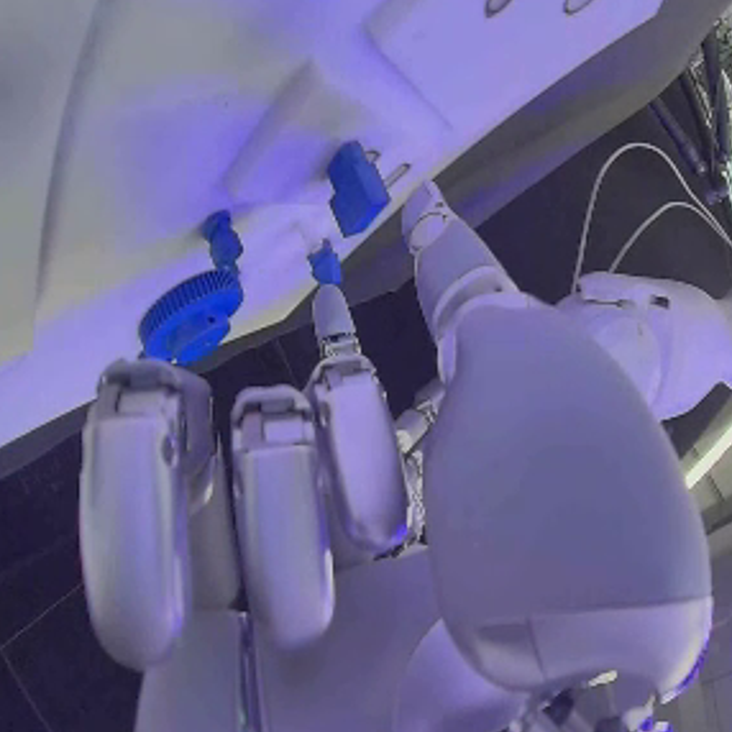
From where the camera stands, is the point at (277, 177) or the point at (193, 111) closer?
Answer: point at (193, 111)
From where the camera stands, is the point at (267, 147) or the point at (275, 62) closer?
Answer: point at (275, 62)
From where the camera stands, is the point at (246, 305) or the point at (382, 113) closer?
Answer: point at (382, 113)
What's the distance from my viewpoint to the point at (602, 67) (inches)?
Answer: 7.3
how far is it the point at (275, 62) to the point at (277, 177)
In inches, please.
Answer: 1.7
